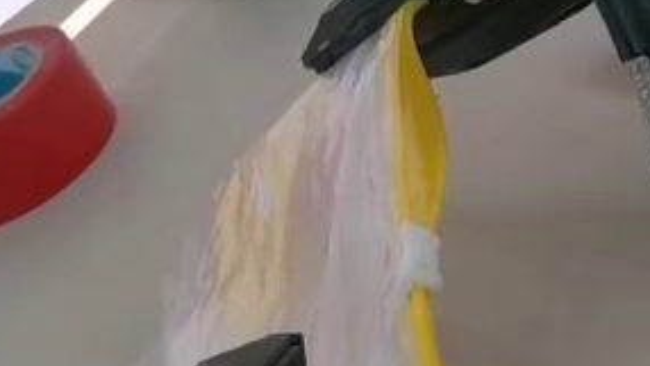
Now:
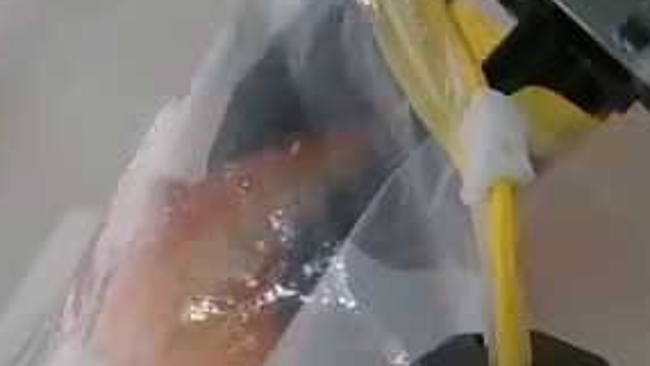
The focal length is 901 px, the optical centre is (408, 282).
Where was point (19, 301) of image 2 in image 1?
[141, 363]
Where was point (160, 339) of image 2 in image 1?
out of view
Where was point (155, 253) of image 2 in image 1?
out of view
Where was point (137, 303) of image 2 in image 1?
out of view
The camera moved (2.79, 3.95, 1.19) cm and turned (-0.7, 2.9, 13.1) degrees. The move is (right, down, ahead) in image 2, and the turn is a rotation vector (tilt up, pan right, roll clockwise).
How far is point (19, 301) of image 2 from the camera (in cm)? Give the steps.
Same point in image 1: (141, 363)
Lens distortion: small
Corrected for the turn = (141, 363) rotated by (0.7, -2.9, -13.1) degrees = (116, 418)
Disparity in y = 418 − 301 = 117 px
Pixels from centre = 418 − 282 = 136 px
Depth = (focal length × move down − pixels from centre × move ahead) ÷ disparity = (901 × 3.95 − 136 × 1.19) ÷ 117 = (3558.95 − 161.84) ÷ 117 = 3397.11 ÷ 117 = 29.0 cm
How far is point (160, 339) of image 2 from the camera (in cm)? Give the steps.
Same point in image 1: out of view, so can't triangulate
Depth ≈ 21.4 cm
